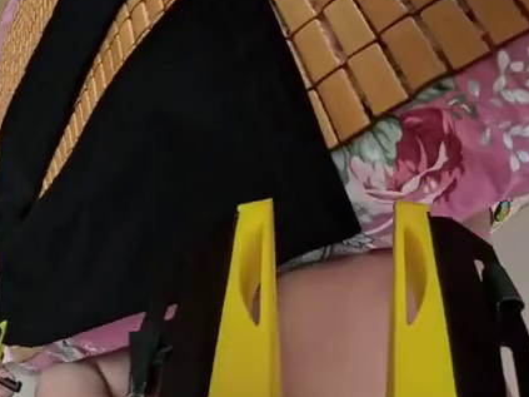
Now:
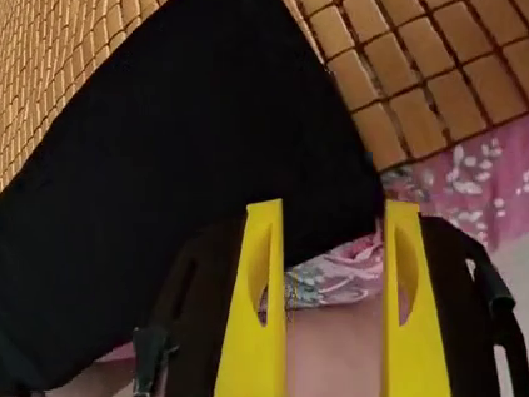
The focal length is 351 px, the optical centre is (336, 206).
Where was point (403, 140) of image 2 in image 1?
[440, 52]
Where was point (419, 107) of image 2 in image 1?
[454, 15]
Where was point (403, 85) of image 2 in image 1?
out of view
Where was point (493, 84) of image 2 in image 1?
out of view
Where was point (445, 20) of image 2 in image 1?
out of view
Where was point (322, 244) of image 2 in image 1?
moved
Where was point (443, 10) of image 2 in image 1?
out of view
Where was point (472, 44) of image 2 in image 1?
out of view
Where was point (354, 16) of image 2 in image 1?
out of view
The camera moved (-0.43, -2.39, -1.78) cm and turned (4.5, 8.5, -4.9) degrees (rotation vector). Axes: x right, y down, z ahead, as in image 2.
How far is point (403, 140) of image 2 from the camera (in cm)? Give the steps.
Match in image 1: (440, 52)
Lens distortion: too large to triangulate
Depth by eye ≈ 19.5 cm
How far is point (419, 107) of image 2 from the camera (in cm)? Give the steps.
Match in image 1: (454, 15)
Lens distortion: too large to triangulate
Depth by eye ≈ 19.1 cm
